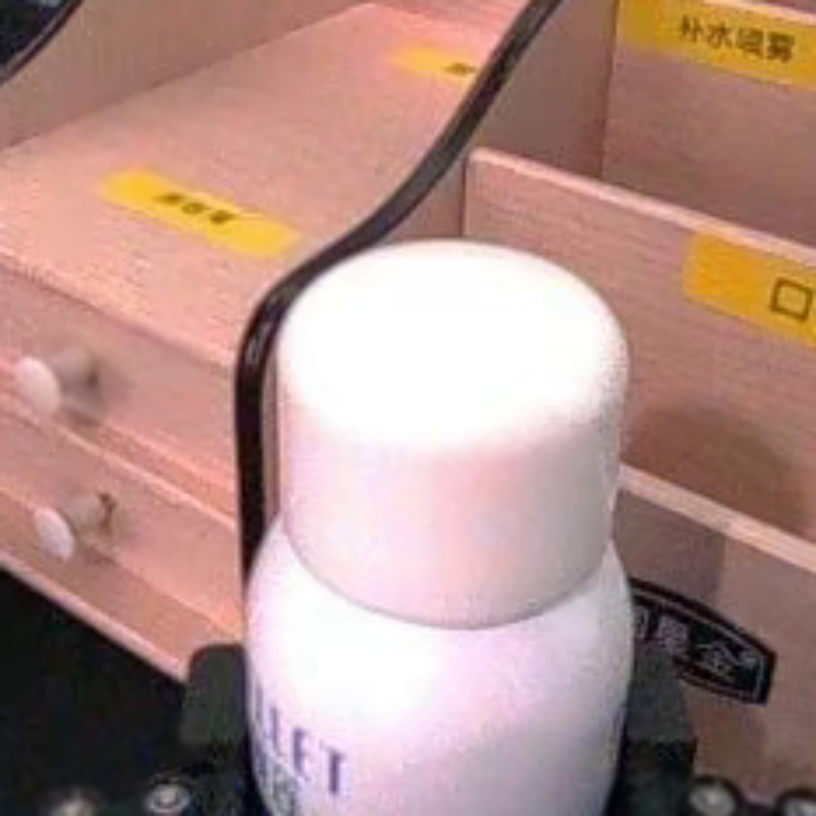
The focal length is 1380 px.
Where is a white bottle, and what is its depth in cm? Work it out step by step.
Location: (439, 600)
Edge pixels: (250, 619), (628, 619)
Size in the image = 628 − 250 = 378 px
Real size ≈ 3.8 cm
Distance = focal length × real size / size in the image = 1380 × 3.8 / 378 = 13.9 cm
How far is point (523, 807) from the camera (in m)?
0.135
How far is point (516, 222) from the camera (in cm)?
26.9
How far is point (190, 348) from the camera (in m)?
0.254
